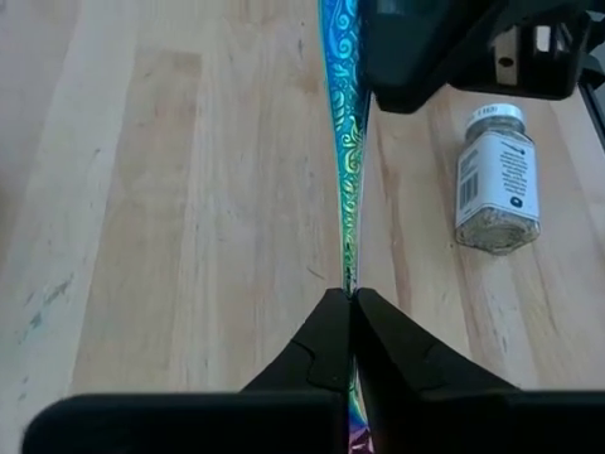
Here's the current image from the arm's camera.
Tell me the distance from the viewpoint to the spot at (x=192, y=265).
It's roughly 24.7 cm from the lens.
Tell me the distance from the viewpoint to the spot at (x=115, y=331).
It's roughly 22.3 cm from the lens.
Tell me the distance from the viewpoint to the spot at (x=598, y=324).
It's roughly 29.2 cm from the lens.
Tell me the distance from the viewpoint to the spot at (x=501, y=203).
It's roughly 26.5 cm from the lens.
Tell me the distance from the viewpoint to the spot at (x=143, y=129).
It's roughly 28.0 cm from the lens.
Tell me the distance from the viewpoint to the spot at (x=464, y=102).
It's roughly 36.2 cm from the lens.
